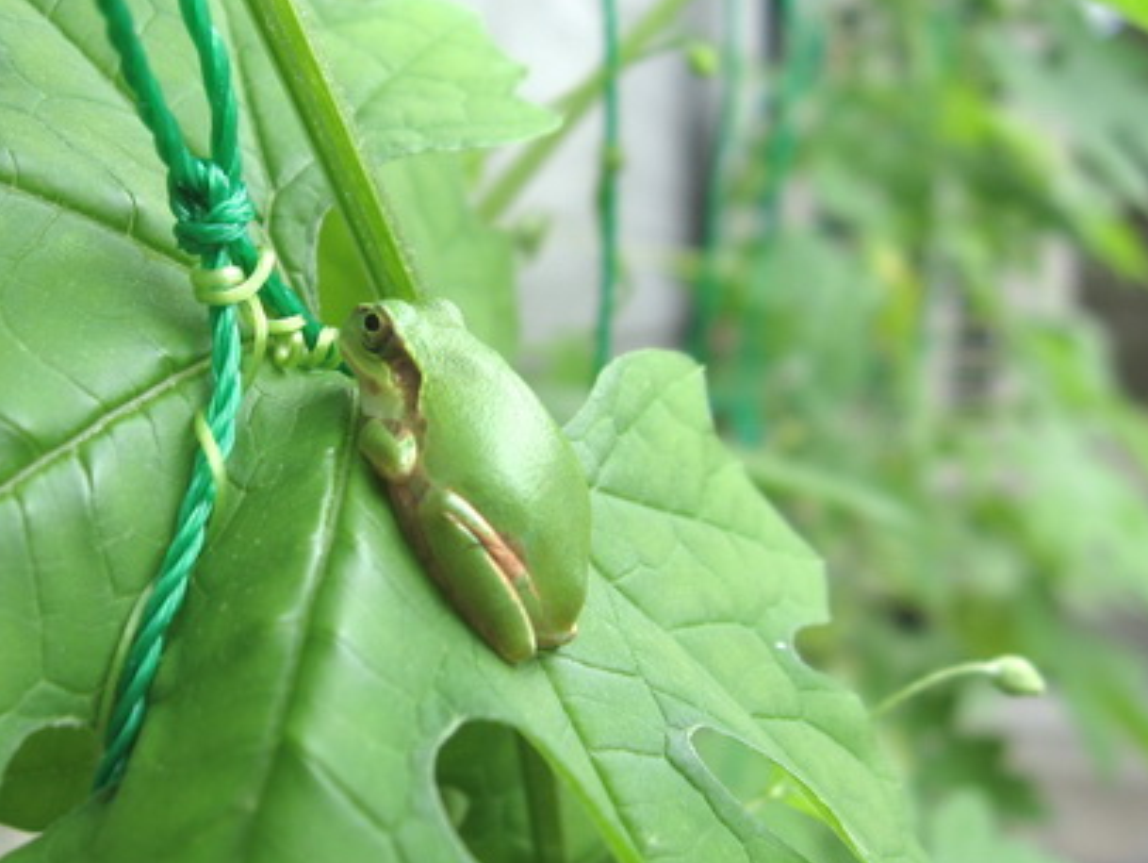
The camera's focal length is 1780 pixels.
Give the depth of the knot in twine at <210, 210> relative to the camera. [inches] about 5.9 in
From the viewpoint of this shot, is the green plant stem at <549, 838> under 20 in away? yes
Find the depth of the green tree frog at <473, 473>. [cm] about 15.2 cm
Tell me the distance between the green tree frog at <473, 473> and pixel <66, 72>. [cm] about 5.6 cm
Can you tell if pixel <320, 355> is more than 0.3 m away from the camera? no
